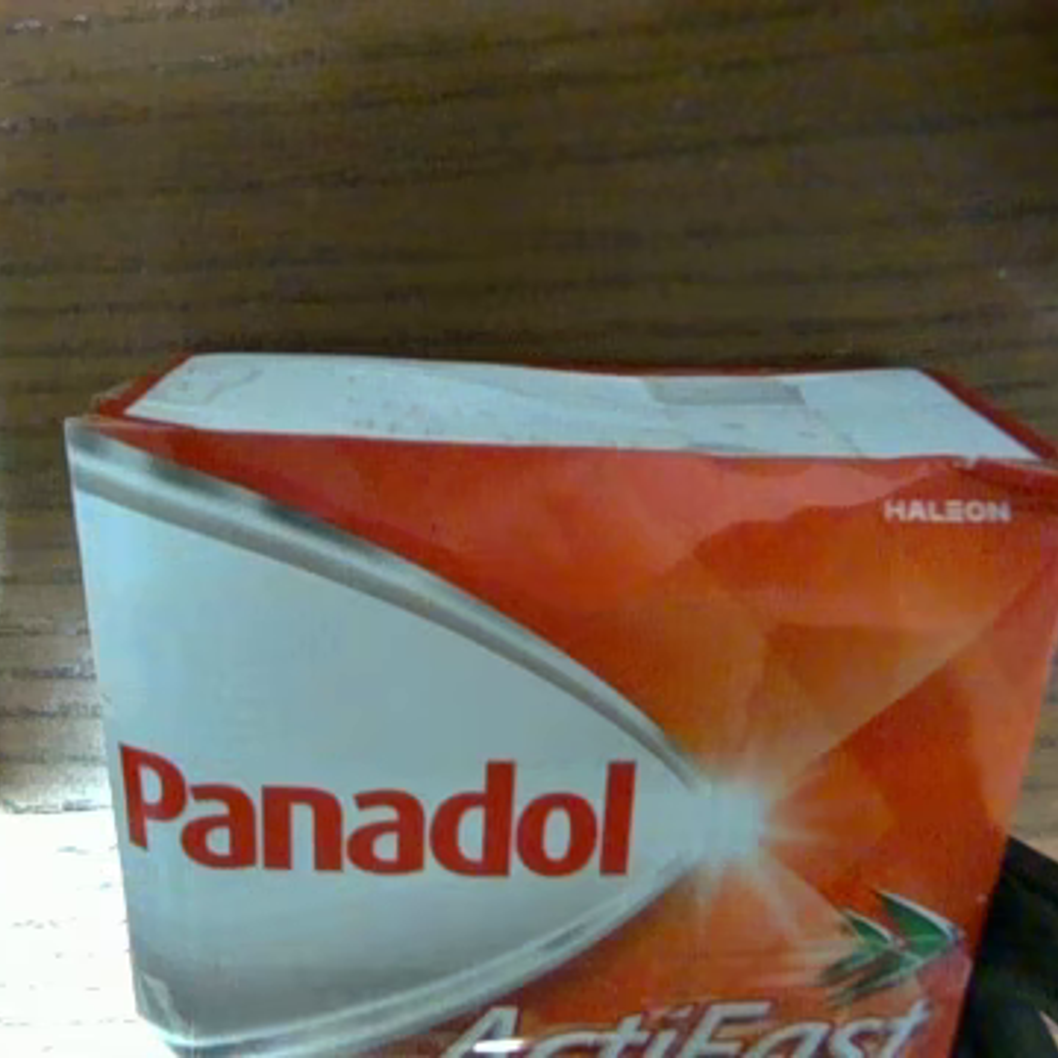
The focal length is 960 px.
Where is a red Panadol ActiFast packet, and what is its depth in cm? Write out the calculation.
Pixel: (577, 642)
Opposite edges: (104, 703), (1032, 714)
Size in pixels = sqrt((1032 - 104)^2 + (714 - 703)^2) = 928 px
Actual size: about 6.6 cm
Depth = focal length * actual size / size in pixels = 960 * 6.6 / 928 = 6.8 cm
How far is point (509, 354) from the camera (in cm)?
9.2
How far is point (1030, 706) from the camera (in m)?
0.07
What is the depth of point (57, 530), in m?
0.10
